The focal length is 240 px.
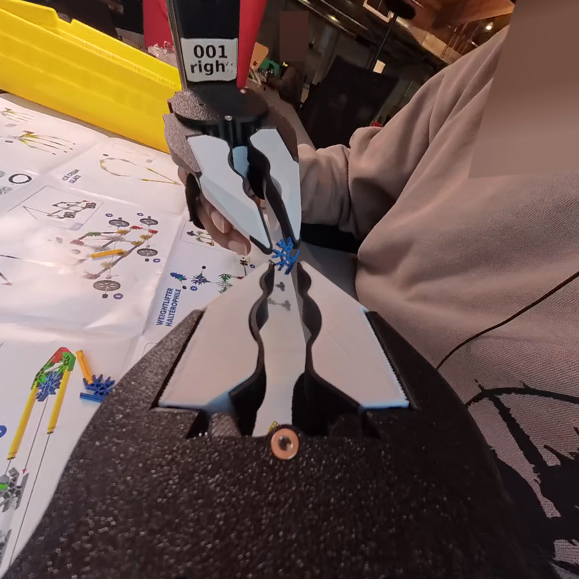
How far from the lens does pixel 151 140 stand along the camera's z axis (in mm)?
422

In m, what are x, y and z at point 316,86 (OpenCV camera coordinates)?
(0.137, -1.028, 1.229)

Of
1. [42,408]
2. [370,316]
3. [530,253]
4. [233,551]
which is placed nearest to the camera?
[233,551]

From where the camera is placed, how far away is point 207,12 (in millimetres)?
154

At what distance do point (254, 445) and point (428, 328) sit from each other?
0.199m

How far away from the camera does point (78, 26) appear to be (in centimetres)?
45.0

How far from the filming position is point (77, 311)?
18.2 cm

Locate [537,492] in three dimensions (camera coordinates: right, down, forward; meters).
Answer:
(0.132, 0.109, 0.130)

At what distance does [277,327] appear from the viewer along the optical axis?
24.8 centimetres

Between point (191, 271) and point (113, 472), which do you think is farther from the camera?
point (191, 271)

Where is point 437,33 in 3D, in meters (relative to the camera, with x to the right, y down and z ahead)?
(2.661, -4.607, 4.379)

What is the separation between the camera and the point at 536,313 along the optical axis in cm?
14.8

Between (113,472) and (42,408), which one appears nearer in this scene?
(113,472)

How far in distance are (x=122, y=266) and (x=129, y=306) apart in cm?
5.0

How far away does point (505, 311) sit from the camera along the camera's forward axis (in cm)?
16.3

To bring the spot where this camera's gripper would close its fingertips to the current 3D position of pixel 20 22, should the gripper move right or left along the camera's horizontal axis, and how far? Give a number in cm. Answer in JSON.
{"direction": "left", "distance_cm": 35.2}

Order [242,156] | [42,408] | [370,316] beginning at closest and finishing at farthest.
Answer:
[370,316], [42,408], [242,156]

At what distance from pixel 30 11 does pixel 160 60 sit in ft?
0.625

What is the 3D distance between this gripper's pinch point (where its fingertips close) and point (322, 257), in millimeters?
246

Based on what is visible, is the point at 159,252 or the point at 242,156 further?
the point at 159,252

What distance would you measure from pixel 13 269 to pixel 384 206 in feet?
1.374

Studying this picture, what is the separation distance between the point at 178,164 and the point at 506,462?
276mm

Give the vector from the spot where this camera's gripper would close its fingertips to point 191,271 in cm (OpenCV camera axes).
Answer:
(-10.4, -0.4, 10.4)

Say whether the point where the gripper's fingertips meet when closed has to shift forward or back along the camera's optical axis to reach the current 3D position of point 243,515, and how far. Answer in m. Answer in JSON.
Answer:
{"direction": "back", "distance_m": 0.110}

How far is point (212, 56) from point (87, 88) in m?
0.344

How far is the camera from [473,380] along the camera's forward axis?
0.169 meters

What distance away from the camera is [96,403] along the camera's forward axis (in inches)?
5.80
